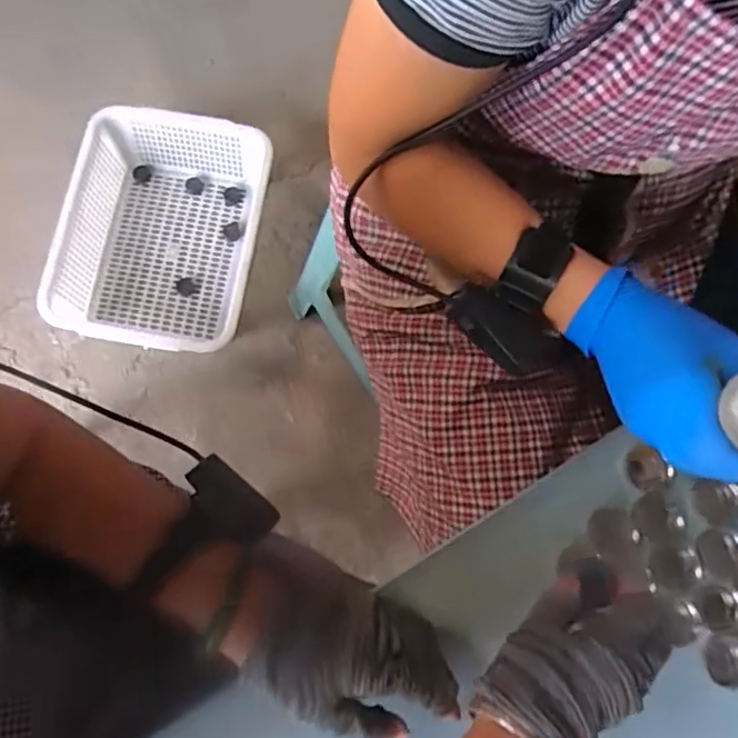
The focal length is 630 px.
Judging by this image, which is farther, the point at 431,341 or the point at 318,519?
the point at 318,519

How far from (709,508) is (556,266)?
0.218 metres

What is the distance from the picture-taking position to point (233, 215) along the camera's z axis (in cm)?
122.1

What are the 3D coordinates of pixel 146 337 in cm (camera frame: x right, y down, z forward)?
(-37.2, -5.2, 102.7)

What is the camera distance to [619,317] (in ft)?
1.415

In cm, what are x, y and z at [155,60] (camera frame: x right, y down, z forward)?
(-51.0, -73.0, 149.3)

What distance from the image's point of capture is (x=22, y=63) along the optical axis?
1.455 meters

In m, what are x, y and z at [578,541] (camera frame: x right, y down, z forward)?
(0.151, 0.127, 0.472)

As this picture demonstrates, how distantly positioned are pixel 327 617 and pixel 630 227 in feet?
1.287

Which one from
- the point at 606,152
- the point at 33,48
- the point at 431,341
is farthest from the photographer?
the point at 33,48

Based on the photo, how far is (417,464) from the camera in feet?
1.914

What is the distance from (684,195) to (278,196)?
871mm

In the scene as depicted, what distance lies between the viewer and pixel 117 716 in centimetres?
38.5

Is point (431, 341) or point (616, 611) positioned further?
point (431, 341)

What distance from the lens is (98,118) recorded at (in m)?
1.132

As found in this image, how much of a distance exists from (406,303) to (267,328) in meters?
0.629

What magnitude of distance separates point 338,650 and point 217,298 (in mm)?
904

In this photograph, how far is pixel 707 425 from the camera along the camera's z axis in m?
0.383

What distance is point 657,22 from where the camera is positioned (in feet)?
1.132

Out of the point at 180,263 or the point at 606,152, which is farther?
the point at 180,263

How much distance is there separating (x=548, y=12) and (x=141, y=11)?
1.370 metres

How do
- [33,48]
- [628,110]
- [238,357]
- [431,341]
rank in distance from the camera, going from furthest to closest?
[33,48], [238,357], [431,341], [628,110]

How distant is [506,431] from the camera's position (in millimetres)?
549
